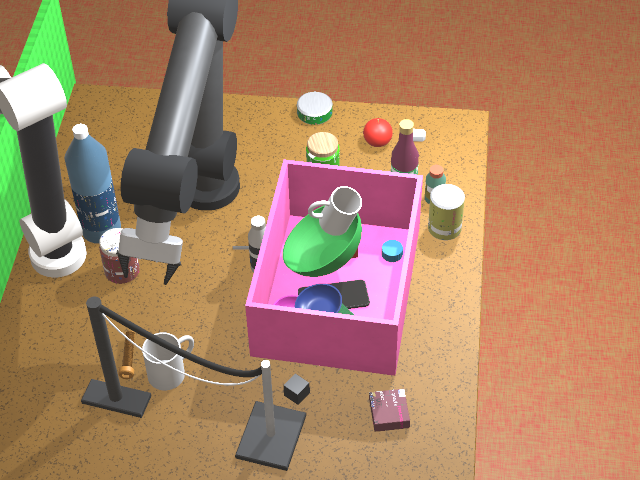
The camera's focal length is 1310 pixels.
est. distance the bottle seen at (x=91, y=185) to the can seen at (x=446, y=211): 0.75 metres
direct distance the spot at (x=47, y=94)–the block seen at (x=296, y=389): 0.75 metres
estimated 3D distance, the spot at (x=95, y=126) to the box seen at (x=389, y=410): 1.06 metres
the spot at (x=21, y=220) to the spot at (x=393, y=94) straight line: 1.75 metres
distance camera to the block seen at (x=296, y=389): 2.59 metres
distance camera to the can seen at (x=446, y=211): 2.81 metres
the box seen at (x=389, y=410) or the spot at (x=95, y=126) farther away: the spot at (x=95, y=126)
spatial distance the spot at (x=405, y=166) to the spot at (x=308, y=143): 0.23 metres
